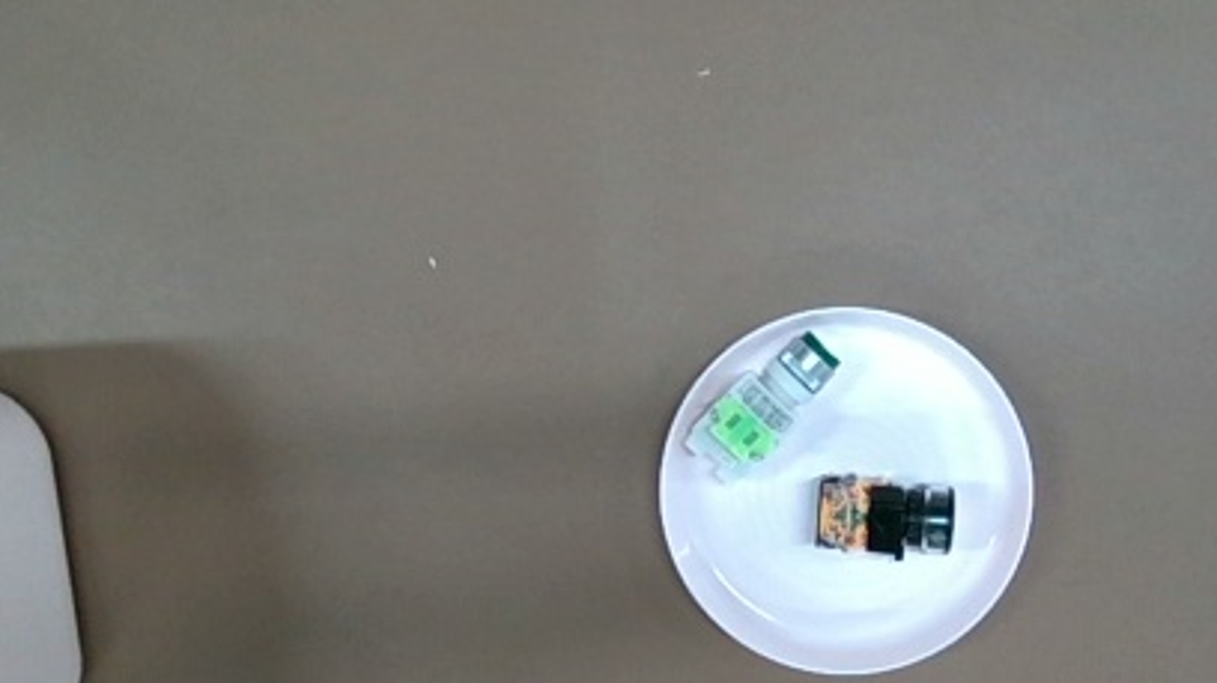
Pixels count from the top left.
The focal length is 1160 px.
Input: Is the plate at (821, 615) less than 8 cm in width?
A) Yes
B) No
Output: B) No
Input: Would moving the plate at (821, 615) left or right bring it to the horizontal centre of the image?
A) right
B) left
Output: B) left
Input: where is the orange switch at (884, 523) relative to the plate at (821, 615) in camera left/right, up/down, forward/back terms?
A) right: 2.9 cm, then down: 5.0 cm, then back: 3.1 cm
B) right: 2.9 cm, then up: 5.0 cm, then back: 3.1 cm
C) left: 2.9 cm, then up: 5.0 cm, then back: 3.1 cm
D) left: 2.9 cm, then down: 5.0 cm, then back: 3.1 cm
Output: B) right: 2.9 cm, then up: 5.0 cm, then back: 3.1 cm
